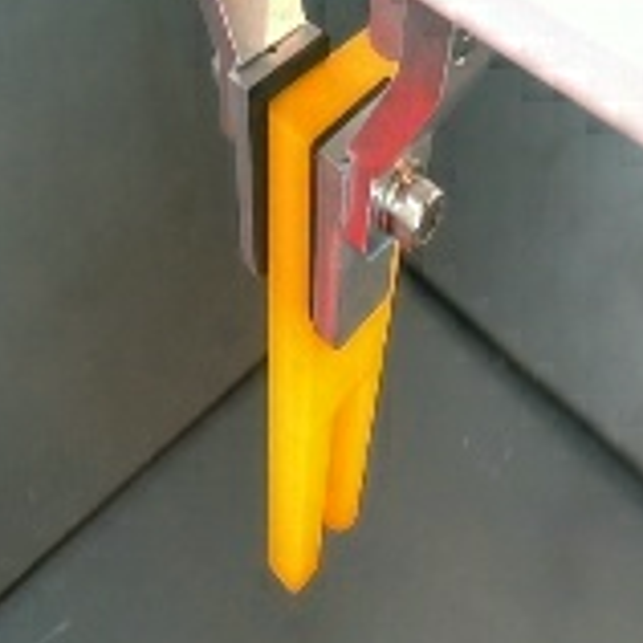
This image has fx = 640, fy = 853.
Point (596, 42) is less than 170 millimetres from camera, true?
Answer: Yes
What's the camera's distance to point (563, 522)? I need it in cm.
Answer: Approximately 35.1 centimetres
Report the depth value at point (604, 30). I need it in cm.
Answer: Approximately 6.8 centimetres
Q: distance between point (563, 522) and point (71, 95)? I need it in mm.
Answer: Approximately 312 millimetres
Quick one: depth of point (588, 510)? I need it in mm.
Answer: Approximately 357 millimetres
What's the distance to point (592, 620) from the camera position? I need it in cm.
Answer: Approximately 32.3 centimetres
